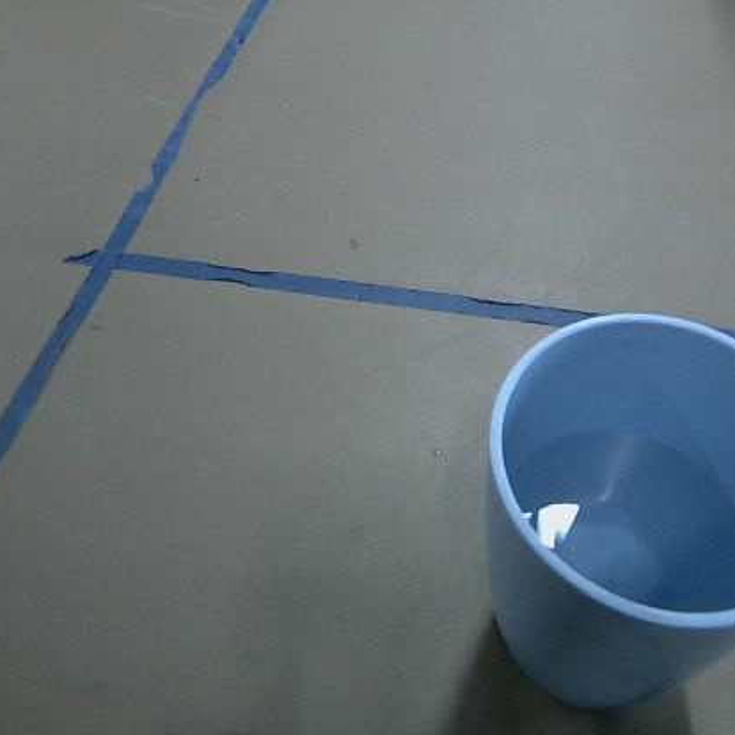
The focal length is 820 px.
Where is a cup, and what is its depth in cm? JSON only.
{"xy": [666, 496], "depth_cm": 24.1}
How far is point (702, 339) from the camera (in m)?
0.204
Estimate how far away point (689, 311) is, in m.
0.348
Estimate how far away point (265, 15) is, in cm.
49.7
